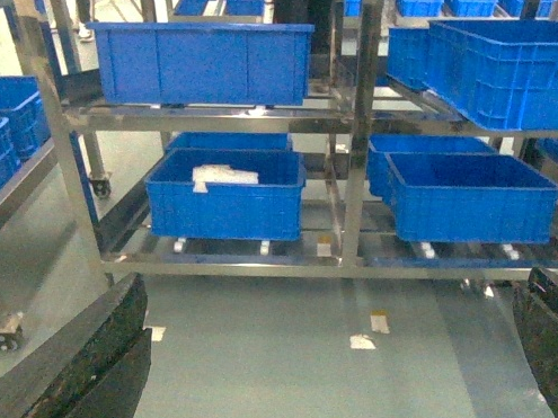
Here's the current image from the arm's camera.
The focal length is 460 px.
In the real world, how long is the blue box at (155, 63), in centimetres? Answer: 45.2 cm
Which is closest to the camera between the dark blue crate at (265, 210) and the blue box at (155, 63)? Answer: The blue box
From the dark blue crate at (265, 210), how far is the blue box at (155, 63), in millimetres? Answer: 470 mm
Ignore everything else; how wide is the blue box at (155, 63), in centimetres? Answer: 16.7 cm
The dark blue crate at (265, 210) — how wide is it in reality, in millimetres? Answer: 404 mm
